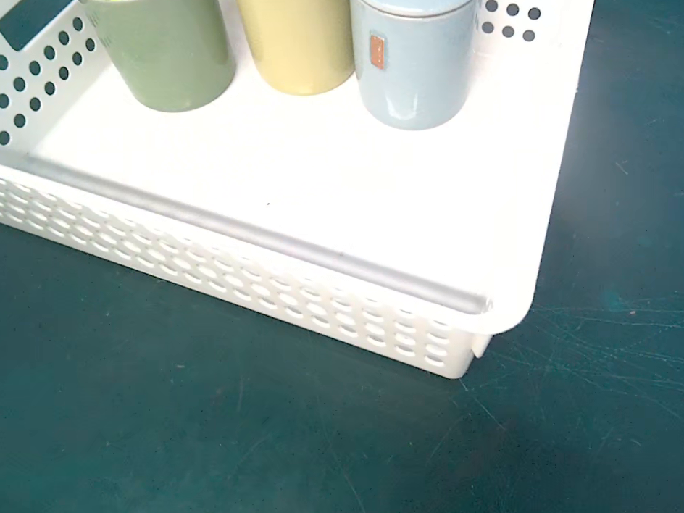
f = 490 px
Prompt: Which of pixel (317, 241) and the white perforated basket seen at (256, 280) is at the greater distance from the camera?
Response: Pixel (317, 241).

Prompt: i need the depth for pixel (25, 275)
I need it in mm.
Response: 305 mm.

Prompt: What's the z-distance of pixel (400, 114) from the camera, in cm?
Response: 33.1 cm.

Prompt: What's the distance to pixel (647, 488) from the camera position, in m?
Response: 0.215 m.

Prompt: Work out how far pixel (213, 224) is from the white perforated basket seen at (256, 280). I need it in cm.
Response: 8.7 cm.

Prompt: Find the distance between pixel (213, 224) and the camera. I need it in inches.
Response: 12.4 in.

